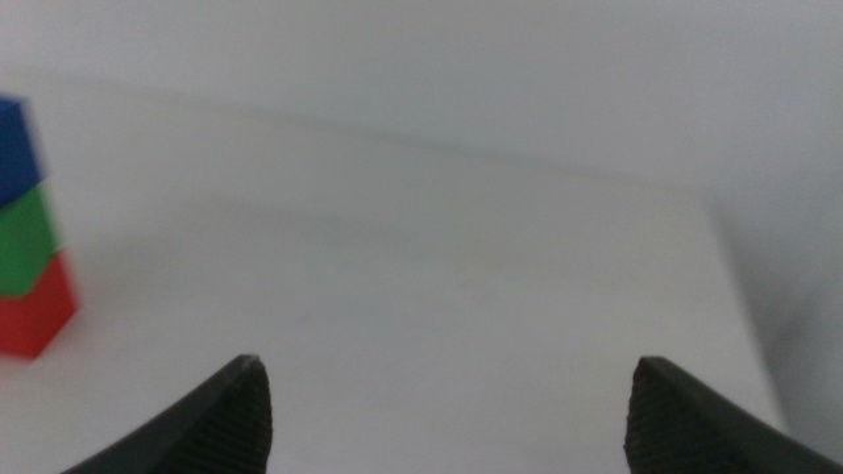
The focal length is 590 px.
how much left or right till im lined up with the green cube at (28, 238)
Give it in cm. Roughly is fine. 24 left
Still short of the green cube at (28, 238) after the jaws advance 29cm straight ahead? no
